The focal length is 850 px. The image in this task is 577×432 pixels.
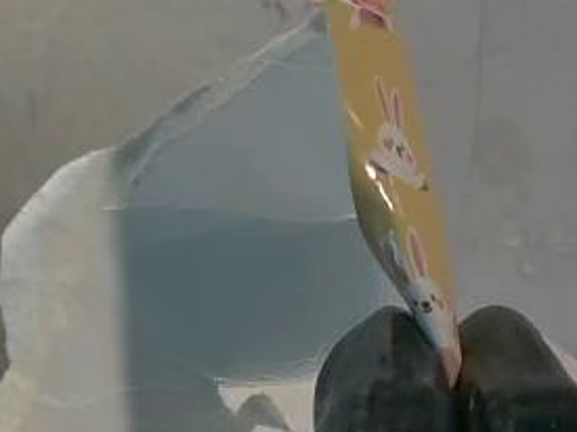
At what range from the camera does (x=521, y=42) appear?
63.4cm

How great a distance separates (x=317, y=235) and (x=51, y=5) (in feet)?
3.035

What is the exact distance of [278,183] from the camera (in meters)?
0.136

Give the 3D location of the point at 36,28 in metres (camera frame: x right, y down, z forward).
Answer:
(-0.283, -0.210, 1.013)

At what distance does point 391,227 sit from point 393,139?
0.013 m

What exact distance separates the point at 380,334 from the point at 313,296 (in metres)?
0.047

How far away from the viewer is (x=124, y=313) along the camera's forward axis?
12.5 centimetres

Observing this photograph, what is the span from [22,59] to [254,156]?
3.177 ft

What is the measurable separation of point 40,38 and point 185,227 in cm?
93.6

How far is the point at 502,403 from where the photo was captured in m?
0.070

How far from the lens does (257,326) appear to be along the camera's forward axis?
0.129 meters

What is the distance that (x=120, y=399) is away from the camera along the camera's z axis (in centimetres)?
11.9

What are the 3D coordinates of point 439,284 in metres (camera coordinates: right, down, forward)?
(0.016, 0.007, 0.090)

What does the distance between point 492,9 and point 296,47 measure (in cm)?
53.7

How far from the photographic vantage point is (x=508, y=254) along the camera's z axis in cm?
66.3

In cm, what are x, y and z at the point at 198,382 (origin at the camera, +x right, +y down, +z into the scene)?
(-1.3, 2.5, 12.4)

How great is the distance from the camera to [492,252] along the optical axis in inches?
26.47

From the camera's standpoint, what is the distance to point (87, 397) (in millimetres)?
118
